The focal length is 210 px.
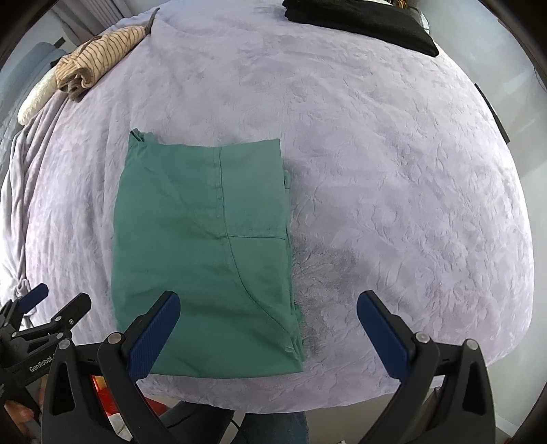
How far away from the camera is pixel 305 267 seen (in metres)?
0.243

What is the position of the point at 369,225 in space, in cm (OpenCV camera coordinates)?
(12.2, -0.9, 23.9)

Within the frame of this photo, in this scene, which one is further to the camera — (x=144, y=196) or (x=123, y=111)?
(x=123, y=111)

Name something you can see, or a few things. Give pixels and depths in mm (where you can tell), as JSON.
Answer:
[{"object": "lavender bedspread", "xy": [392, 188], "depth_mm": 243}, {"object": "striped garment", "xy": [99, 61]}, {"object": "black garment", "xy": [359, 20]}, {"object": "folded green garment", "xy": [204, 246], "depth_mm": 222}]

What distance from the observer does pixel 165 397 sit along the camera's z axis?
0.758 feet

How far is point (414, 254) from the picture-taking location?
22.2cm

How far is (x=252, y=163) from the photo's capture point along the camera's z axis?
9.10 inches

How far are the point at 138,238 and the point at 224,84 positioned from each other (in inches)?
11.56

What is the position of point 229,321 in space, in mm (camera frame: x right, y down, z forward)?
(-42, 93, 206)

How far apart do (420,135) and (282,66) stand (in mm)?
260

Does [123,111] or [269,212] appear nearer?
[269,212]

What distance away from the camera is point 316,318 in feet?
0.758

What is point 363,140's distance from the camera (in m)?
0.259

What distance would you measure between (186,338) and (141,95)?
0.492 m

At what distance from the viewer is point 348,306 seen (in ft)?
0.745

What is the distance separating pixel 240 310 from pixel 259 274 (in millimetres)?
44

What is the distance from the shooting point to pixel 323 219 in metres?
0.248
